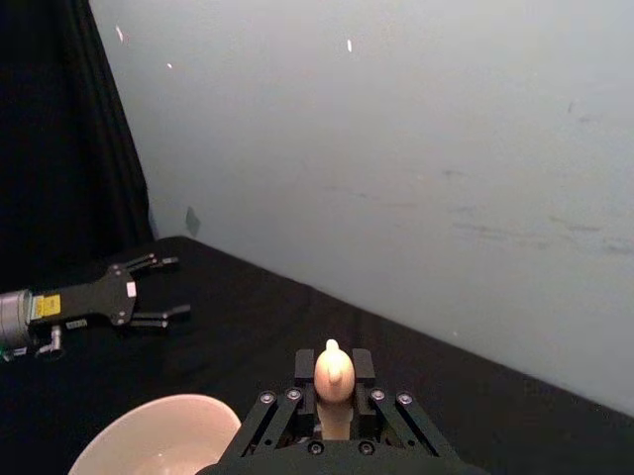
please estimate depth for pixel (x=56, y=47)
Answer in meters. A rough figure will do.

0.85

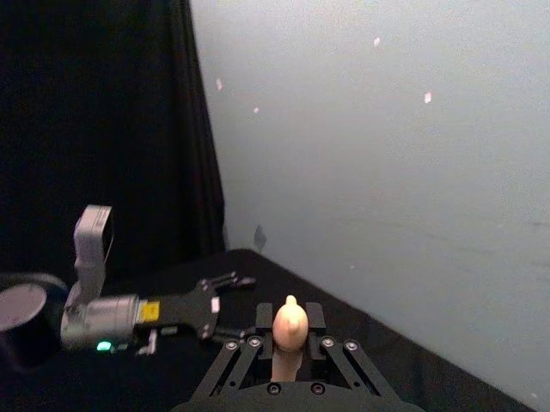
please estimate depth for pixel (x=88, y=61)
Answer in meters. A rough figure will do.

0.85

